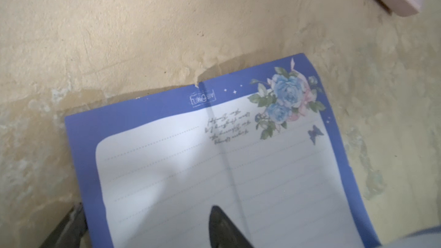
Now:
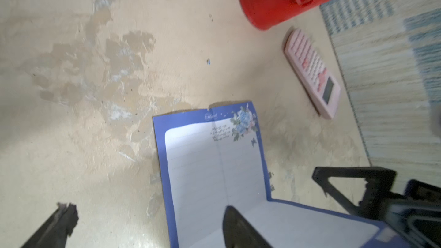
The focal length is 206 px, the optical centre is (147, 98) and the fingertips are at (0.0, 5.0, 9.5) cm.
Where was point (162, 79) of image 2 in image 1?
[10, 60]
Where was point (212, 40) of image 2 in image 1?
out of view
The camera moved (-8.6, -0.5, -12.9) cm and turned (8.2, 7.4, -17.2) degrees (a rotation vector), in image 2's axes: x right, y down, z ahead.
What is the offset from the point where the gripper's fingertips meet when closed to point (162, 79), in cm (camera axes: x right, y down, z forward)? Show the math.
In image 1: (10, 60)
Lens distortion: small
With the camera's turn undone = (10, 60) rotated by (-8.2, -7.4, 17.2) degrees = (-12, 42)
Disparity in x = -12 − 162 = -174 px
Pixels from centre = -12 − 147 = -159 px
Depth = (focal length × move right − pixels from centre × move ahead) ÷ disparity = (206 × (-8.6) − (-159) × (-12.9)) ÷ (-174) = (-1771.6 − 2051.1) ÷ (-174) = -3822.7 ÷ (-174) = 22.0 cm
Right of the camera = (x − centre x) × depth ÷ focal length = (162 − 147) × 22.0 ÷ 206 = 1.6 cm
Down from the camera = (y − centre y) × depth ÷ focal length = (79 − 98) × 22.0 ÷ 206 = -2.0 cm
From the fingertips = (right, down, depth) − fingertips = (1.6, -2.0, 22.0) − (0.0, 5.0, 9.5) = (1.6, -7.0, 12.5) cm
Between the fingers? no
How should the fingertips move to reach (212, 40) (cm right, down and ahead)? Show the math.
In image 1: out of view, so can't triangulate
Depth by eye ≈ 26.5 cm
Right of the camera ≈ 8.3 cm
Down from the camera ≈ -6.9 cm
From the fingertips = (right, down, depth) − fingertips = (8.3, -6.9, 26.5) − (0.0, 5.0, 9.5) = (8.3, -11.9, 17.0) cm
Between the fingers? no
